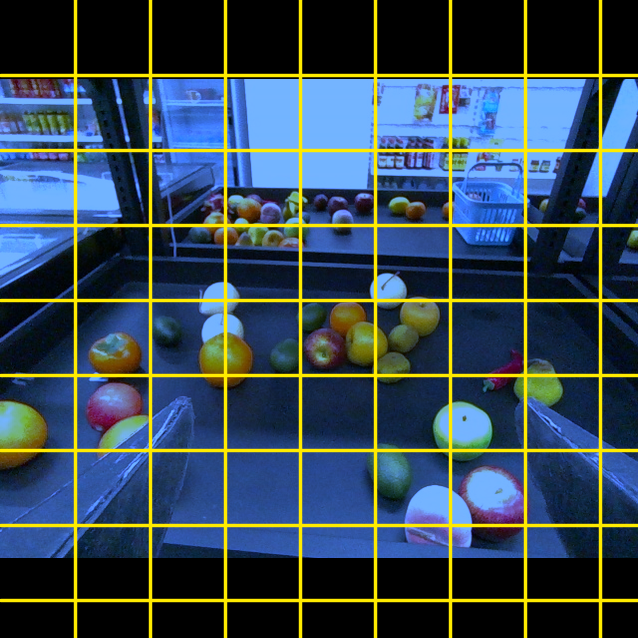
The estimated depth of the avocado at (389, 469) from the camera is 52.7 cm.
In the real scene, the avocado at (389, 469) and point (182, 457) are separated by 48.0 cm, point to point.
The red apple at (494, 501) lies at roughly 46.7 cm from the camera.
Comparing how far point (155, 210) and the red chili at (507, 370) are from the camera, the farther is point (155, 210).
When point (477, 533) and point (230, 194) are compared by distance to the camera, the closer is point (477, 533).
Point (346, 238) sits 147.5 cm from the camera.
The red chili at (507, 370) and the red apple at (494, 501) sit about 33.4 cm from each other.
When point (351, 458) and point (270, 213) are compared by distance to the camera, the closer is point (351, 458).
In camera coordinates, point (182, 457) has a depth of 9.3 cm.
